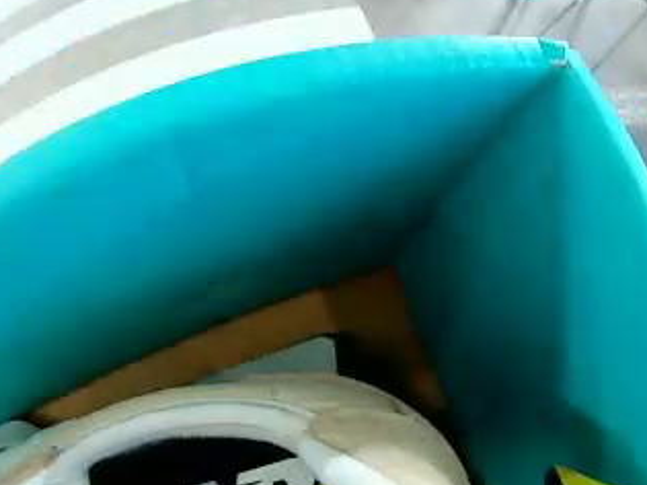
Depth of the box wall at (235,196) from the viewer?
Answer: 8.1 cm
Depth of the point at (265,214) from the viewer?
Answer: 9.4 cm
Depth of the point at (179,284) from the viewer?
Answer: 11.3 cm
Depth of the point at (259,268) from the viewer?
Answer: 12.8 cm
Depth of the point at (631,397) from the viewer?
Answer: 7.0 cm
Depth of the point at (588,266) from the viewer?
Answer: 7.5 cm
